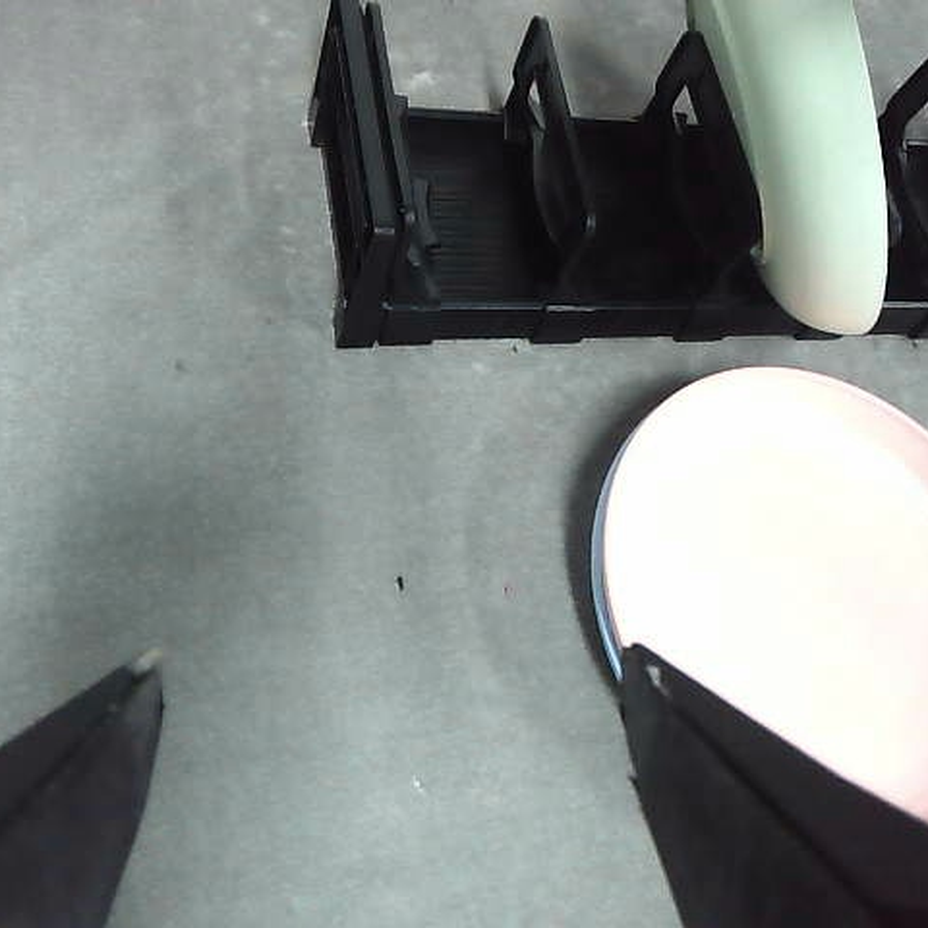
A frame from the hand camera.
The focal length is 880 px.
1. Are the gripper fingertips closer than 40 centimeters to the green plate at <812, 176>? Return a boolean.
True
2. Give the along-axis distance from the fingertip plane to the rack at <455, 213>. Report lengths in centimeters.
About 31.4 centimeters.
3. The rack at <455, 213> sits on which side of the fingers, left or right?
Right.
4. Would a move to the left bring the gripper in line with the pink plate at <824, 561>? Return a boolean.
False
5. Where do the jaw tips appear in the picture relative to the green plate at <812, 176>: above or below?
Below.
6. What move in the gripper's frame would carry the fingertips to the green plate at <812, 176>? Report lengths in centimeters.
13.2 centimeters right; 5.9 centimeters up; 19.0 centimeters forward.
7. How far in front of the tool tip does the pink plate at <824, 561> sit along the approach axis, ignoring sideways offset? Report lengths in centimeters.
About 23.2 centimeters.
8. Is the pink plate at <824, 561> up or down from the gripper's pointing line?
Down.
